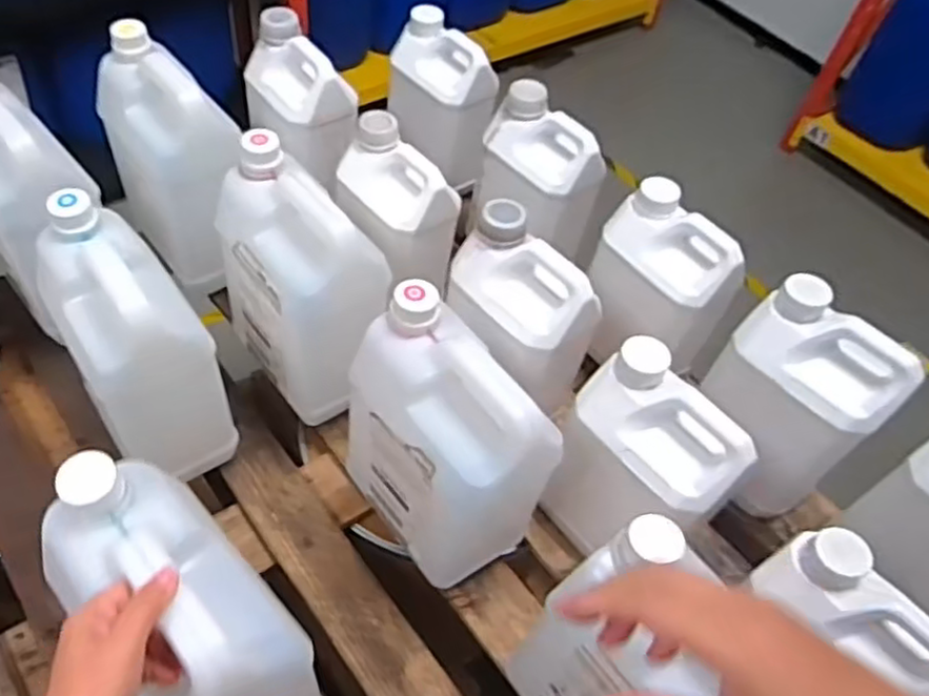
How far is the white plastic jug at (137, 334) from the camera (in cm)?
76.4
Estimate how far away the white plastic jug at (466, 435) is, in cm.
72.6
